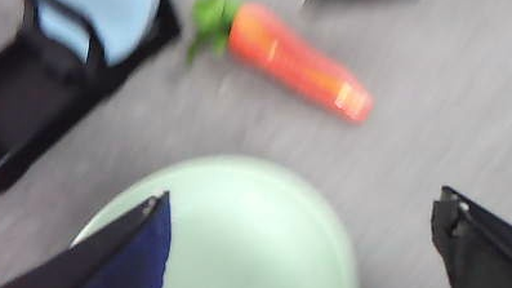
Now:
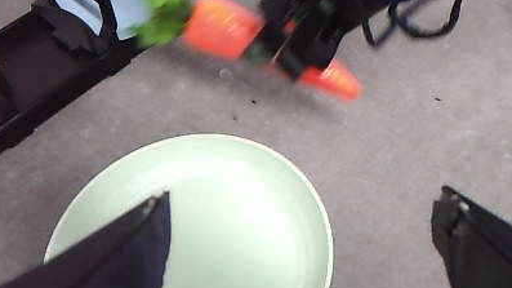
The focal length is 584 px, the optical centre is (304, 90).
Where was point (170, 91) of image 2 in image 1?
[169, 113]
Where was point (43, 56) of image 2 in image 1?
[31, 86]
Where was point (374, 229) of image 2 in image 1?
[407, 254]
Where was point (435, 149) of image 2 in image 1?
[470, 151]
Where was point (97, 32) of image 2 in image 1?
[84, 57]
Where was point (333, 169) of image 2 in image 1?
[354, 186]
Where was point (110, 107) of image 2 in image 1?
[105, 137]
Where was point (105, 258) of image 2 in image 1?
on the gripper
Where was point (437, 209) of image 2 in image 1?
on the gripper
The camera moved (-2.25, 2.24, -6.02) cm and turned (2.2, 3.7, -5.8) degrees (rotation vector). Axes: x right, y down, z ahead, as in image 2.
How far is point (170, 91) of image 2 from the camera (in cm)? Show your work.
Same point in image 1: (169, 113)
Lens distortion: small
With the camera's turn undone = (169, 113) rotated by (-2.2, -3.7, 5.8) degrees = (126, 120)
Shift in x = 126 - 170 = -44 px
Pixels from centre = 126 - 304 = -178 px
Depth = (focal length * move right - pixels from centre * move ahead) / shift = (584 * (-2.25) - (-178) * (-6.02)) / (-44) = (-1314 - 1071.56) / (-44) = -2385.56 / (-44) = 54.2 cm
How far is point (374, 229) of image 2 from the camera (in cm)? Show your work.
Same point in image 1: (407, 254)
Lens distortion: small
With the camera's turn undone = (407, 254) rotated by (-2.2, -3.7, 5.8) degrees = (351, 285)
Shift in y = 285 - 229 = 56 px
Pixels from centre = 285 - 90 = 195 px
Depth = (focal length * move down - pixels from centre * move ahead) / shift = (584 * 2.24 - 195 * (-6.02)) / 56 = (1308.16 - (-1173.9)) / 56 = 2482.06 / 56 = 44.3 cm
